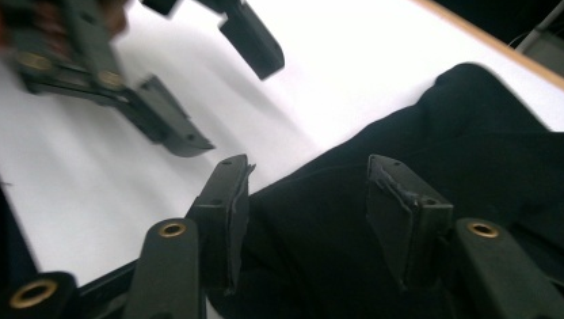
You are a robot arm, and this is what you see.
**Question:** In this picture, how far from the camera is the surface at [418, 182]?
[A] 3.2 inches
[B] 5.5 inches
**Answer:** A

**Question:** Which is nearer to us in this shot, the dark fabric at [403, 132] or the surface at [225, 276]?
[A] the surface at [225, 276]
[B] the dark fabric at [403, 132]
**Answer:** A

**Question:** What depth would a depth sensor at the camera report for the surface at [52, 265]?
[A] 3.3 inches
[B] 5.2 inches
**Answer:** B

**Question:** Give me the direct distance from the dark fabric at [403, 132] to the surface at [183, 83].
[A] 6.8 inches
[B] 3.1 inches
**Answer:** A

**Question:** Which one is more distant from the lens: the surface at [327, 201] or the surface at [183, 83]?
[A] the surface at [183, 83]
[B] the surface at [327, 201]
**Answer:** A

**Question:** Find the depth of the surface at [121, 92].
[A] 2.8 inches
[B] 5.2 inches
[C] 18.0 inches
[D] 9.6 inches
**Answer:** B

